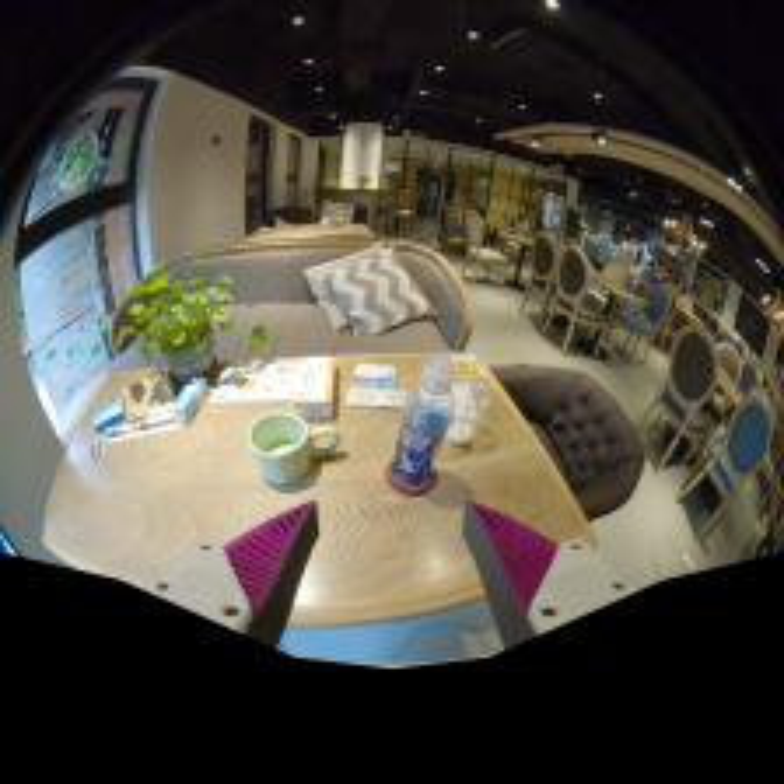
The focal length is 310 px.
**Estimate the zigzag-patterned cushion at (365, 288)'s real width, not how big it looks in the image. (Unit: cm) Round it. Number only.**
46

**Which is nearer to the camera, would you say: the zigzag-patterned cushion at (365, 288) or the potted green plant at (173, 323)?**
potted green plant

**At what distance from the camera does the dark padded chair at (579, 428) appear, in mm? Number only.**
899

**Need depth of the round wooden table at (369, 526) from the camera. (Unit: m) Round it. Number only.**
0.43

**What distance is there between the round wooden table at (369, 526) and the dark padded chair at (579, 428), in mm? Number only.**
819

